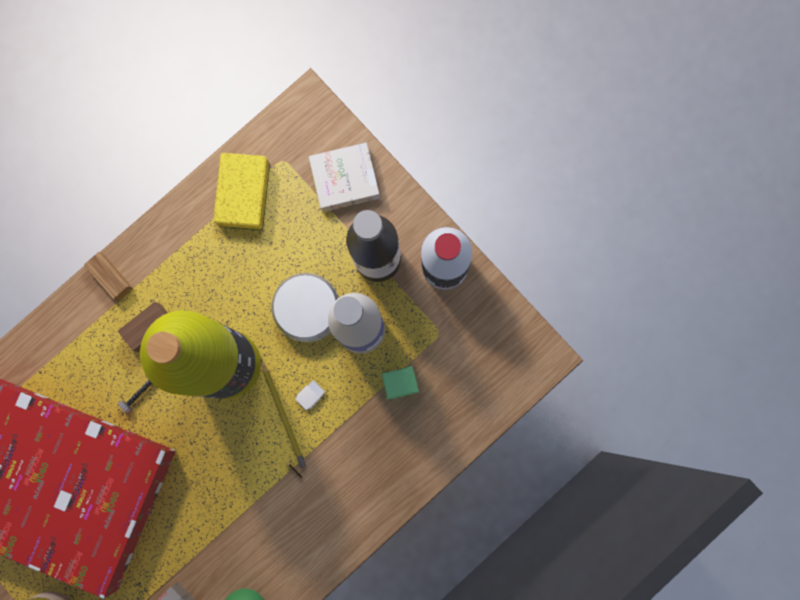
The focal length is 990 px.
**Question:** Quick one: depth of the pencil @ <283, 415>?
**Answer:** about 1.24 m

**Question:** depth of the surface at <267, 167>
**Answer:** about 1.27 m

**Question:** Depth of the surface at <756, 183> from the viewer?
**Answer:** about 1.94 m

**Question:** which is nearer, the surface at <339, 594> or the surface at <75, 527>
**Answer:** the surface at <75, 527>

**Question:** If I drew a straight line from the block @ <400, 383> to the bottle @ <374, 246>, how long would it be?
**Answer:** about 0.21 m

